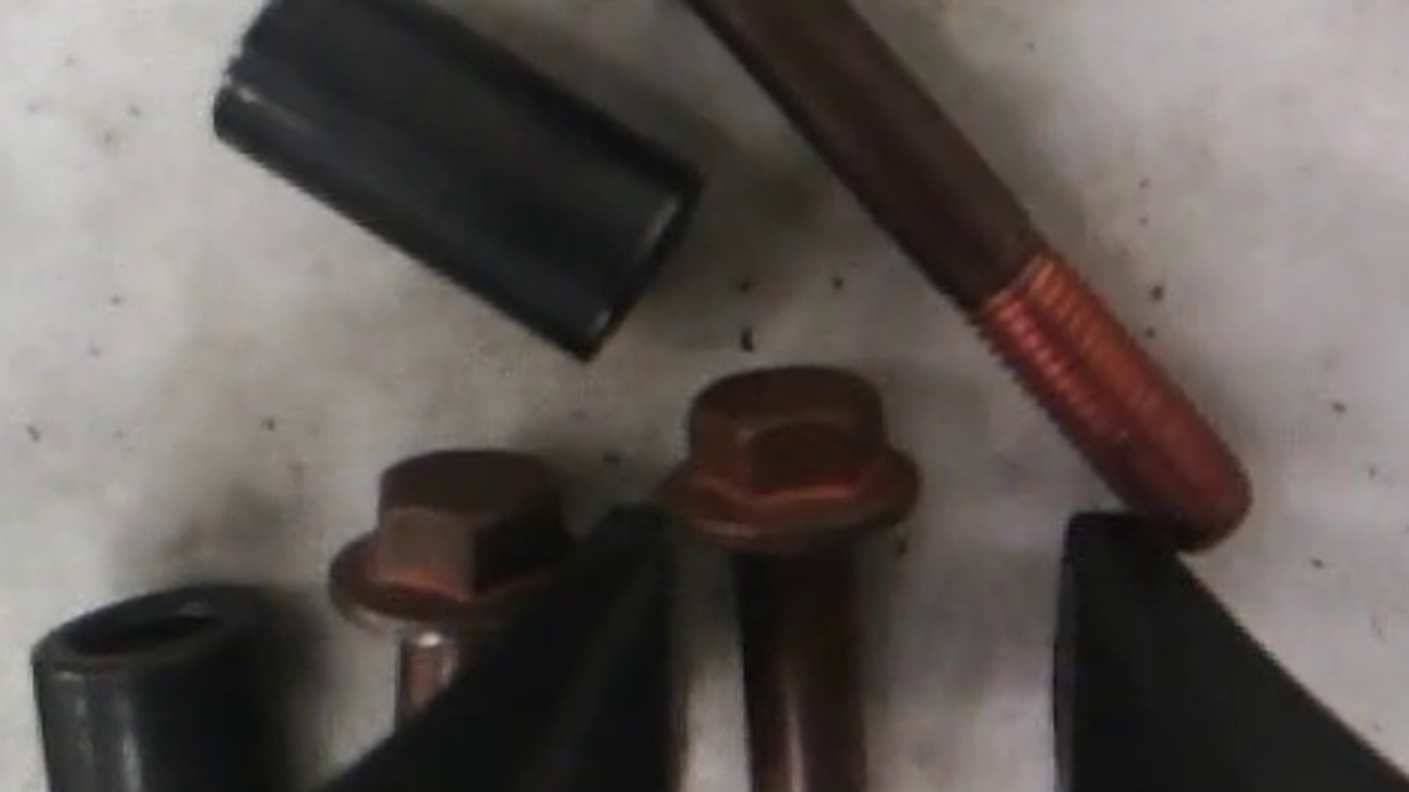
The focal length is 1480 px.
> Answer false or true: the long bolt at [889, 152] is to the right of the short-looking bolt at [453, 543]. Return JSON.
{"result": "true"}
> Would a person facing the camera see the long bolt at [889, 152] to the right of the short-looking bolt at [453, 543]? Return JSON.
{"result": "no"}
